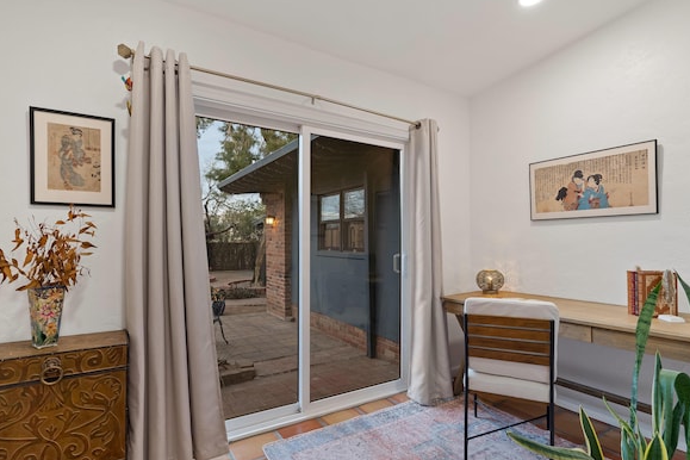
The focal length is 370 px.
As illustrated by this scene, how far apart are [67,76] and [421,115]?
2540 millimetres

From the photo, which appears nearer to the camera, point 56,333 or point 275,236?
point 56,333

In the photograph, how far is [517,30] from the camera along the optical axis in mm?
2607

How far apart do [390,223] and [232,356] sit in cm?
169

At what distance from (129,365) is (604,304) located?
3.01 metres

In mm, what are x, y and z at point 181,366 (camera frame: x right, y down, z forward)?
(-890, 745, 1979)

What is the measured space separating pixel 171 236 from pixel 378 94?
6.45 feet

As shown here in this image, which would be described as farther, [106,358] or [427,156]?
[427,156]

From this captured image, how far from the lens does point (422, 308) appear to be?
2920 mm

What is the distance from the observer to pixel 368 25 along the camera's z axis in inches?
98.0

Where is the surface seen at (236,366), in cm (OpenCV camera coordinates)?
(-76, 96, 256)

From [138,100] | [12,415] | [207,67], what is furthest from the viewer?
[207,67]

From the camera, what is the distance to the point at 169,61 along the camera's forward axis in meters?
2.02

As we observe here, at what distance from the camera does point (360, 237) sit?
123 inches

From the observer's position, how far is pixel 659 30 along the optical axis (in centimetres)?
235

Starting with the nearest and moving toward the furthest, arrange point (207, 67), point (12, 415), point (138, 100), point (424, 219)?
point (12, 415) < point (138, 100) < point (207, 67) < point (424, 219)

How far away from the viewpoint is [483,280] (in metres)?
3.07

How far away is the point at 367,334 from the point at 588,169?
2114 millimetres

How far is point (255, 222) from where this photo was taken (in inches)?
102

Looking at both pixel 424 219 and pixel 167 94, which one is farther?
pixel 424 219

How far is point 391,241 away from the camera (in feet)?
10.7

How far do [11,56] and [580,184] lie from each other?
3.55 metres

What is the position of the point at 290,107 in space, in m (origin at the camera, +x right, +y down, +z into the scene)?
(-0.38, -0.84, 2.56)
